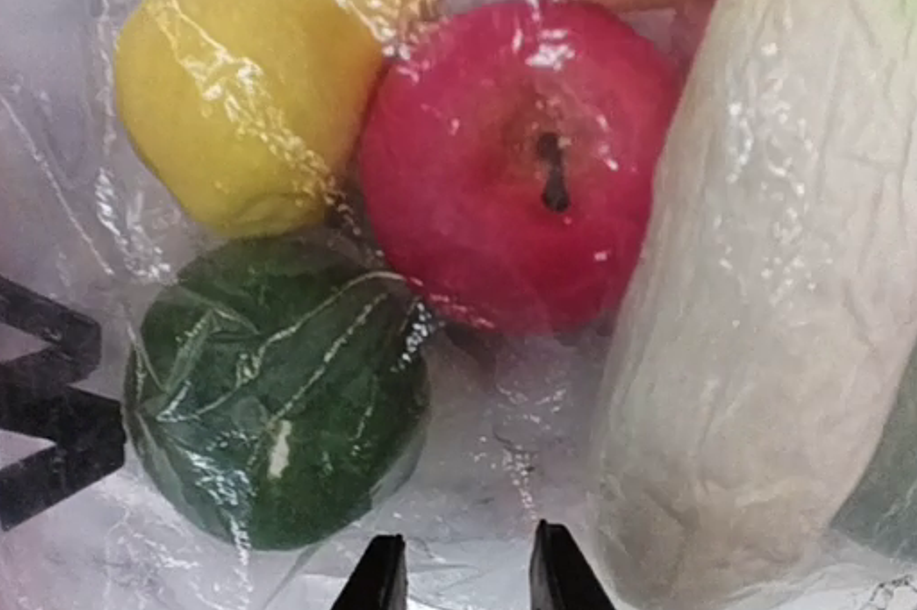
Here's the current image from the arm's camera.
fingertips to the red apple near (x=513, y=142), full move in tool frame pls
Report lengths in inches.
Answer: right 0.3 inches, then up 2.2 inches, then forward 1.8 inches
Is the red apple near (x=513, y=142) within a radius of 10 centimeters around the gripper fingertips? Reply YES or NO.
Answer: YES
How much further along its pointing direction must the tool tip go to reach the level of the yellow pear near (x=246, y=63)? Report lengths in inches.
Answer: 2.0 inches
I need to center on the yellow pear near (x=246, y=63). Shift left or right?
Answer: left
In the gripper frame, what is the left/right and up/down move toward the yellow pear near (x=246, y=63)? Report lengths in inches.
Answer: left 1.6 inches, then up 2.8 inches
